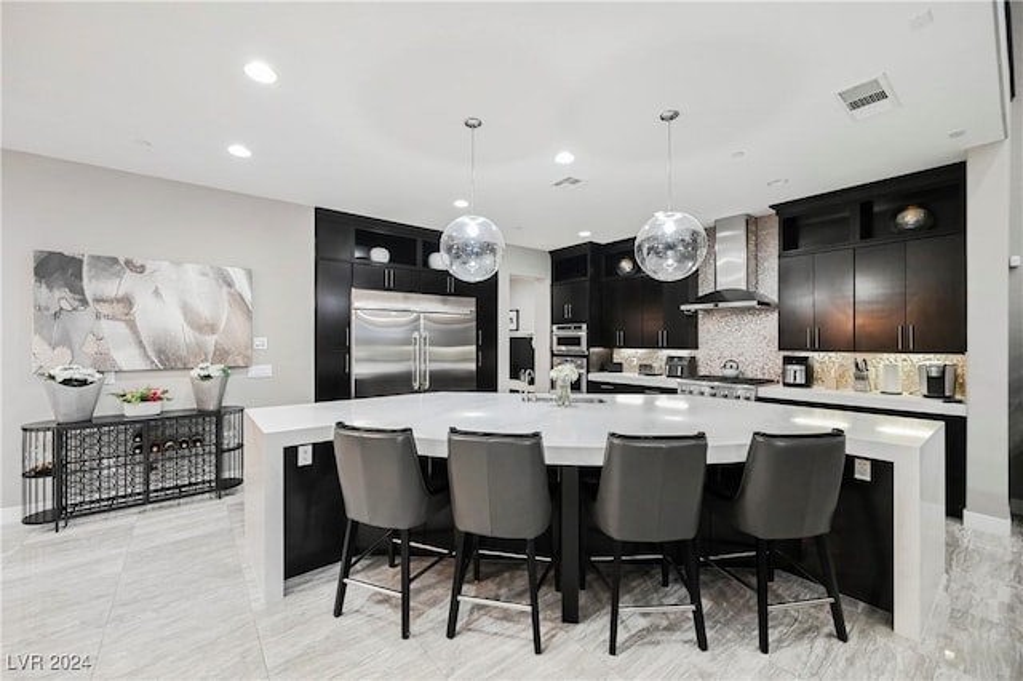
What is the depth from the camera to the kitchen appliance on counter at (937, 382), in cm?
391.4
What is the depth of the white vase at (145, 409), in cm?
381.1
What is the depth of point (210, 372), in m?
4.047
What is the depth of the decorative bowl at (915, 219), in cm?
410.2
